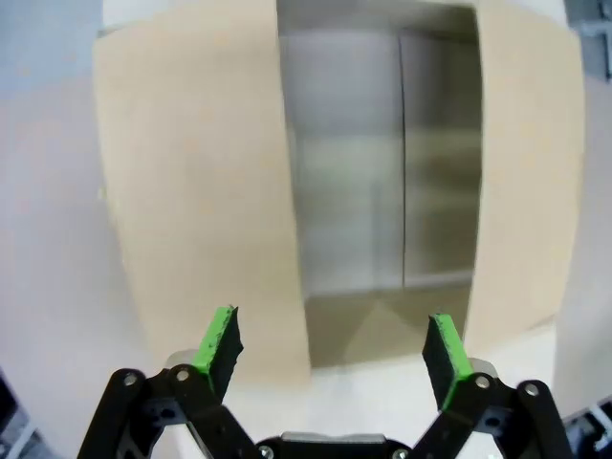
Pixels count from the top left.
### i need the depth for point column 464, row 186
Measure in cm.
32.1

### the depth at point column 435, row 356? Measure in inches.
4.7

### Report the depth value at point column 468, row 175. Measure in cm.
31.8

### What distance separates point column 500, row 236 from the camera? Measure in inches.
8.2

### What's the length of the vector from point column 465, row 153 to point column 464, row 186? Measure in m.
0.034

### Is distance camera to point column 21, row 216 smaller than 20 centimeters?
No

